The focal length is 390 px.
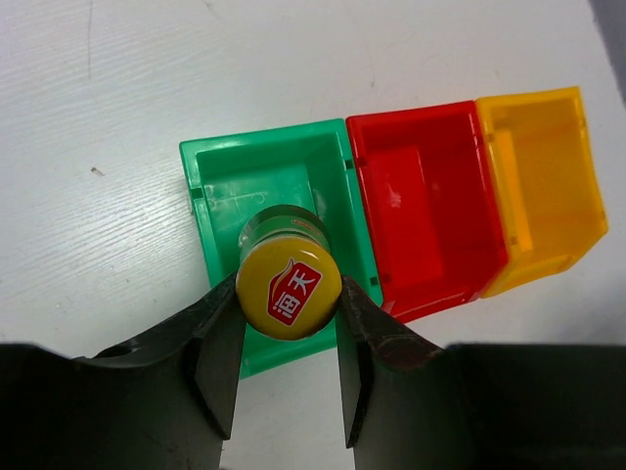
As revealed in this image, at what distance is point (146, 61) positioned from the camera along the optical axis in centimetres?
32.0

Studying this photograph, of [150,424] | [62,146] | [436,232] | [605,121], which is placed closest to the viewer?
[150,424]

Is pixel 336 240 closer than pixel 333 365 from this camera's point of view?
Yes

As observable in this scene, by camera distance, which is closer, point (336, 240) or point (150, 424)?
point (150, 424)

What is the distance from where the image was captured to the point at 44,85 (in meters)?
0.298

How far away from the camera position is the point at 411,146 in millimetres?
386

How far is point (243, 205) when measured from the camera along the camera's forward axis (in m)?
0.337

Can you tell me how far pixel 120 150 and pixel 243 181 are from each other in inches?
4.02

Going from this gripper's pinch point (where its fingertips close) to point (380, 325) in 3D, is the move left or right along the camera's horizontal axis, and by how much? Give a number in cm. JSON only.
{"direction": "right", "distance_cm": 2.3}

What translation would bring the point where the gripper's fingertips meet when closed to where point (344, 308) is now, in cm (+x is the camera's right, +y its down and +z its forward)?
(1.7, 0.3, -3.9)

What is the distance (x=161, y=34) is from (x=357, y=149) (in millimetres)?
197

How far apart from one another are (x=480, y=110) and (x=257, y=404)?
12.50 inches

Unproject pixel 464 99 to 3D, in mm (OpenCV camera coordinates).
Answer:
(171, -150, 411)

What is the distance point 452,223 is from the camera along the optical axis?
1.186 feet

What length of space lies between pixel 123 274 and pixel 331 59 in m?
0.272

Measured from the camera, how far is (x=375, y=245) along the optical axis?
0.943ft

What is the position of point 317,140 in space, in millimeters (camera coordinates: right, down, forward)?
(9, -75, 294)

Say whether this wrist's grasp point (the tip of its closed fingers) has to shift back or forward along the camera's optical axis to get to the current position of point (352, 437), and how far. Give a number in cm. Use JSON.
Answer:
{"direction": "back", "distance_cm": 5.2}

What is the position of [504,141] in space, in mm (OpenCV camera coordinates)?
(220, -108, 423)

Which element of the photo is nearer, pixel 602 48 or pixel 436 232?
pixel 436 232

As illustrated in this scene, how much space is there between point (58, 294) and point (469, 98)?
0.434m

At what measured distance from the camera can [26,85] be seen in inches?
11.60

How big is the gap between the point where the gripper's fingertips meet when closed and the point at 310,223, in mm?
24

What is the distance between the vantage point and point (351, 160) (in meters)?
0.286

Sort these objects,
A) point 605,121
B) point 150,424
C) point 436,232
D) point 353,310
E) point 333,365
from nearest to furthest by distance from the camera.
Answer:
1. point 150,424
2. point 353,310
3. point 333,365
4. point 436,232
5. point 605,121

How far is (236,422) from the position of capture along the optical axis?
1.092 ft

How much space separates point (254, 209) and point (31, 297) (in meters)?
0.186
